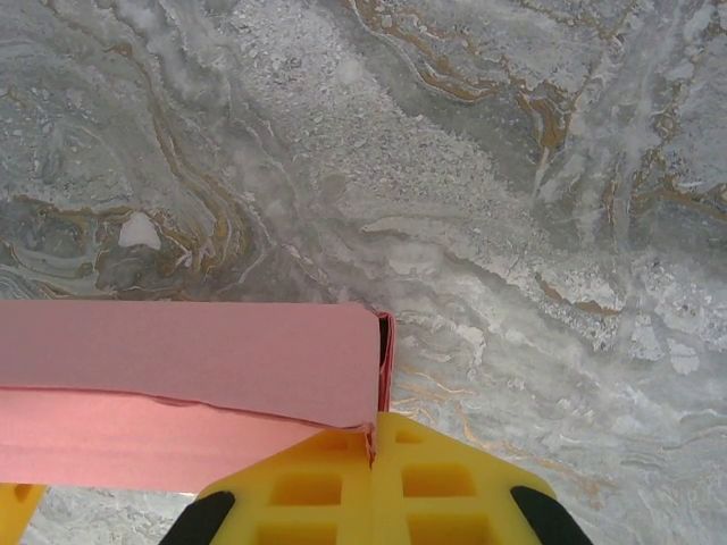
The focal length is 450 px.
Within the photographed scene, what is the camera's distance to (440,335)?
0.202m

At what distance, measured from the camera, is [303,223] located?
0.682 feet

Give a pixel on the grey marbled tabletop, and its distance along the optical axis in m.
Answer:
[545, 170], 0.198 m

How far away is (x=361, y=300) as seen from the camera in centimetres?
20.5

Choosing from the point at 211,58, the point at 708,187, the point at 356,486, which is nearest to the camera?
the point at 356,486

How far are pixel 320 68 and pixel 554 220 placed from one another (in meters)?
0.129

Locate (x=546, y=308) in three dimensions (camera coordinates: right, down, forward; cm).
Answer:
(8.1, 1.6, 19.8)

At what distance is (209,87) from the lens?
8.37 inches

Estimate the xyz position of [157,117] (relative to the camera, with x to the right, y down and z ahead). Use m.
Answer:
(-0.101, -0.076, 0.215)

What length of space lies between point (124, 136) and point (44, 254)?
2.81 inches

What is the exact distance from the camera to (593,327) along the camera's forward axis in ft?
0.642

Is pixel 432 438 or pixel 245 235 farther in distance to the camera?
pixel 245 235

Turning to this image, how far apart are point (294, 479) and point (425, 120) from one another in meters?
0.172

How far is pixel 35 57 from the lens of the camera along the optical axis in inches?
8.69

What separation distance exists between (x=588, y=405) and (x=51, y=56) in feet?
1.008

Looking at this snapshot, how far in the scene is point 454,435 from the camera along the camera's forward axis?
7.89 inches

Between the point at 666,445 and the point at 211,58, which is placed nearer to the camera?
the point at 666,445

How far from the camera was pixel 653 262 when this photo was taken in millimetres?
194
